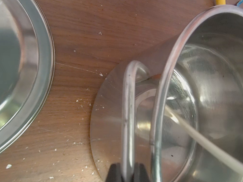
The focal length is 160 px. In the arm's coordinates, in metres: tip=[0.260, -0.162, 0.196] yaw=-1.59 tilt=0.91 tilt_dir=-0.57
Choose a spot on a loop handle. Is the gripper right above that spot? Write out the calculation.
Loop handle: pixel (129, 109)
Spot straight below the gripper: (61, 136)
Offset right in the image: about -0.004 m
Offset up in the image: about 0.028 m
Image right, in the arm's axes = (cos(yaw), sin(yaw)) = (cos(-1.59), sin(-1.59)) = (-0.019, -1.000)
Image up, in the arm's axes = (-sin(yaw), cos(yaw)) = (1.000, -0.019)
Move = offset right * image right + offset up * image up = -0.004 * (-0.019, -1.000) + 0.028 * (1.000, -0.019) = (0.028, 0.003) m
Goal = tip + move = (0.260, -0.162) + (0.028, 0.003) = (0.288, -0.159) m
Distance to move = sqrt(0.028^2 + 0.003^2) = 0.028 m
Lined up (within 0.02 m)? 0.028 >= 0.02, so no
